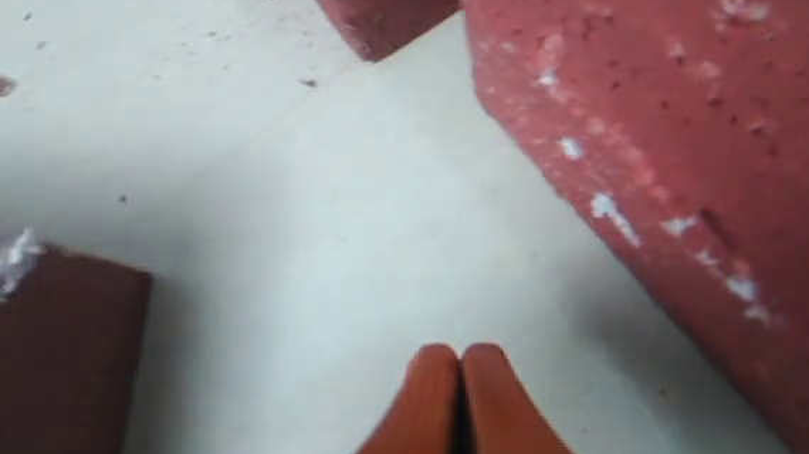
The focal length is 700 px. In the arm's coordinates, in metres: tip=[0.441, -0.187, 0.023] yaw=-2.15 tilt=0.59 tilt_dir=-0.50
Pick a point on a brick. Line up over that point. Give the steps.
Brick: at (738, 118)
Where the gripper would land: (467, 393)
Error right in the picture ≈ 0.046 m
Error up in the picture ≈ 0.045 m
Picture right, in the arm's axes = (cos(yaw), sin(yaw)) = (cos(-2.15), sin(-2.15)) = (-0.547, -0.837)
Picture up, in the arm's axes = (-sin(yaw), cos(yaw)) = (0.837, -0.547)
Move = error right × picture right + error up × picture up = 0.046 × (-0.547, -0.837) + 0.045 × (0.837, -0.547) = (0.013, -0.063) m
New position = tip + move = (0.441, -0.187) + (0.013, -0.063) = (0.454, -0.250) m
Length of the move = √(0.013² + (-0.063)²) = 0.064 m
Lined up before moving (within 0.02 m)? 0.064 ≥ 0.02, so no
